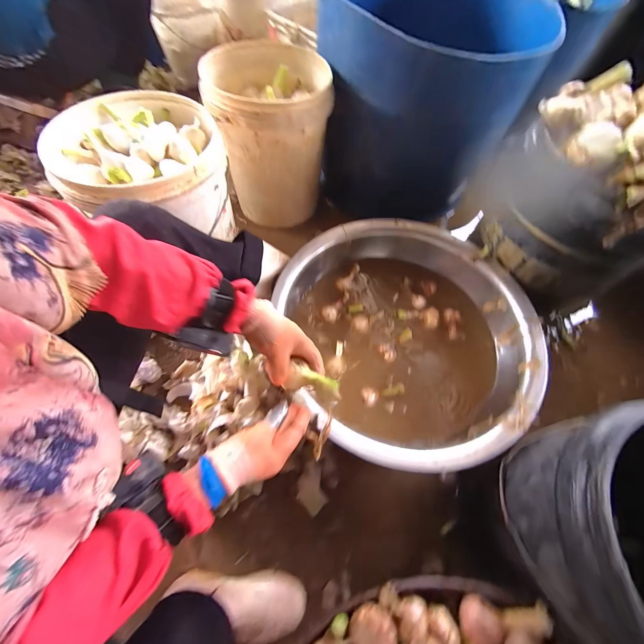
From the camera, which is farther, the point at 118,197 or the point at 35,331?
the point at 118,197

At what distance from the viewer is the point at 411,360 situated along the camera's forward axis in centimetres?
66.5

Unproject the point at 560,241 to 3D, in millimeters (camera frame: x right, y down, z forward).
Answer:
(488, -164, 589)

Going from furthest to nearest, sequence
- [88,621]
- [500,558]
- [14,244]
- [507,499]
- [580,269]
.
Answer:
[580,269] → [500,558] → [507,499] → [88,621] → [14,244]

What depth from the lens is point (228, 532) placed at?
0.562 m

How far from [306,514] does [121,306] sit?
514 mm

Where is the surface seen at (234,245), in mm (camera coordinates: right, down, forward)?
(-180, -157, 590)

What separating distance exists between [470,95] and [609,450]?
2.423 feet

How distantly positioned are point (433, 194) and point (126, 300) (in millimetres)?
973

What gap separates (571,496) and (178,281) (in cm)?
52.1

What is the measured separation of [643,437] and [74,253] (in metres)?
0.883

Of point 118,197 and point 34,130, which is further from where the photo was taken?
point 34,130

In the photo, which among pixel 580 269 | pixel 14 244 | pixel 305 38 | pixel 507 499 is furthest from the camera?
pixel 305 38

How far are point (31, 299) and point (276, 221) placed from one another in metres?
0.767

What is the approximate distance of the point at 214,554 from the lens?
547mm

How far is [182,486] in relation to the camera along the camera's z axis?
12.64 inches

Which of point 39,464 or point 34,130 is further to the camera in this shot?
point 34,130

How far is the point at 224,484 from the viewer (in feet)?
1.116

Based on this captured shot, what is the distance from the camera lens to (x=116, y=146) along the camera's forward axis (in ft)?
1.929

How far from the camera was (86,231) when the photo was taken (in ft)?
0.915

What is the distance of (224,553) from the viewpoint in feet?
1.802

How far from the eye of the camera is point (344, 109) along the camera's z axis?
791mm

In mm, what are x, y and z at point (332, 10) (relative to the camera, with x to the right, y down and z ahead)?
(24, -696, 642)
